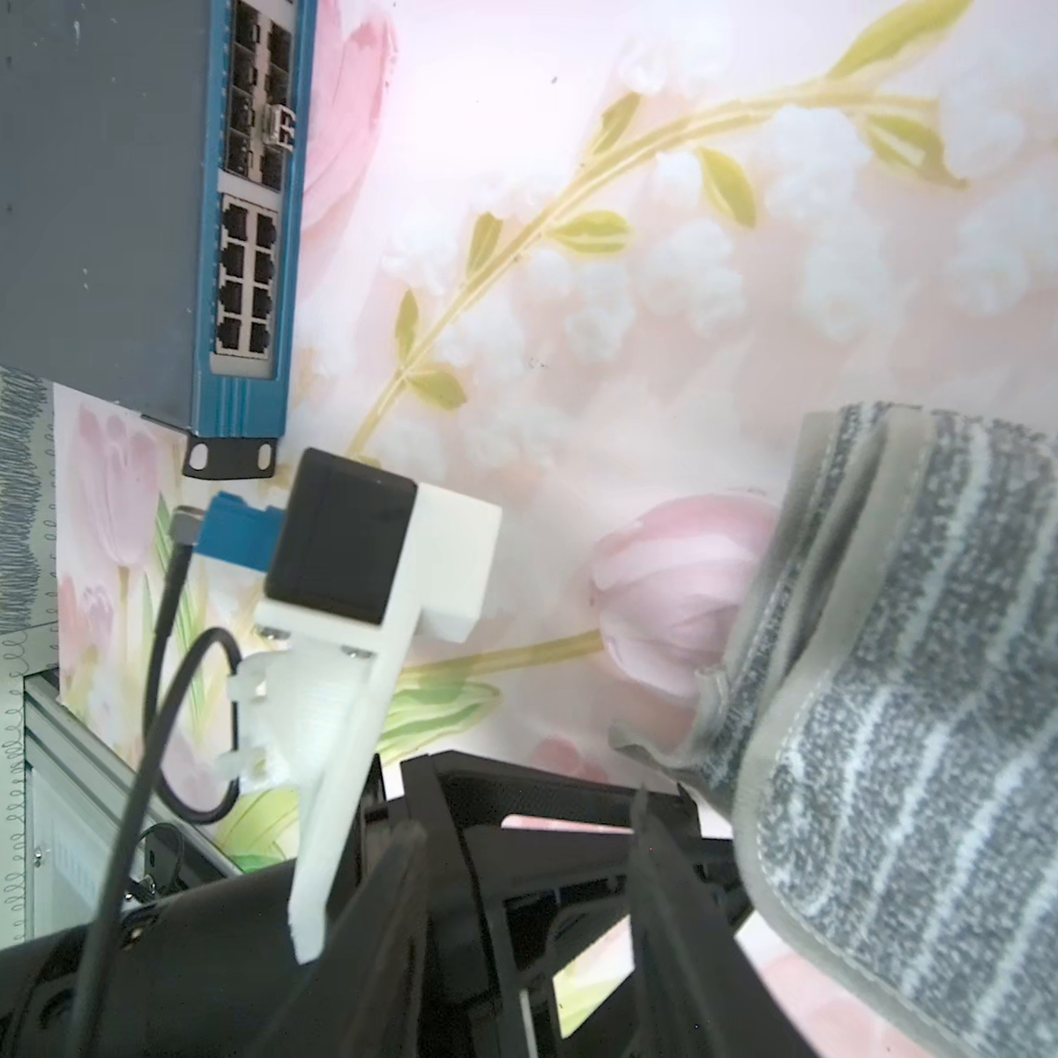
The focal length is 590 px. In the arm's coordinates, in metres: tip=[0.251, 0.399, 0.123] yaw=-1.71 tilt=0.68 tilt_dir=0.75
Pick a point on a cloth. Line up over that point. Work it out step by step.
Cloth: pixel (1057, 697)
Going straight down, the gripper lands at: (709, 679)
Gap right in the picture ~ 0.079 m
Gap up in the picture ~ 0.014 m (measured in the arm's xy plane; from this camera angle, the point appears below the landing spot)
Picture right, in the arm's axes = (cos(yaw), sin(yaw)) = (cos(-1.71), sin(-1.71)) = (-0.139, -0.990)
Picture up, in the arm's axes = (-sin(yaw), cos(yaw)) = (0.990, -0.139)
Move = gap right * picture right + gap up * picture up = 0.079 * (-0.139, -0.990) + 0.014 * (0.990, -0.139) = (0.003, -0.080) m
Target = tip + move = (0.251, 0.399) + (0.003, -0.080) = (0.254, 0.319) m
Distance to move = sqrt(0.003**2 + (-0.080)**2) = 0.080 m
Already lined up (within 0.02 m)? 0.080 >= 0.02, so no
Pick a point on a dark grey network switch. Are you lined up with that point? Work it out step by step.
Dark grey network switch: pixel (87, 203)
Going straight down, the gripper lands at: (709, 679)
Gap right in the picture ~ -0.276 m
Gap up in the picture ~ 0.178 m
Picture right, in the arm's axes = (cos(yaw), sin(yaw)) = (cos(-1.71), sin(-1.71)) = (-0.139, -0.990)
Picture up, in the arm's axes = (-sin(yaw), cos(yaw)) = (0.990, -0.139)
Move = gap right * picture right + gap up * picture up = -0.276 * (-0.139, -0.990) + 0.178 * (0.990, -0.139) = (0.215, 0.248) m
Target = tip + move = (0.251, 0.399) + (0.215, 0.248) = (0.466, 0.647) m
Distance to move = sqrt(0.215**2 + 0.248**2) = 0.328 m
Lined up (within 0.02 m)? 0.328 >= 0.02, so no
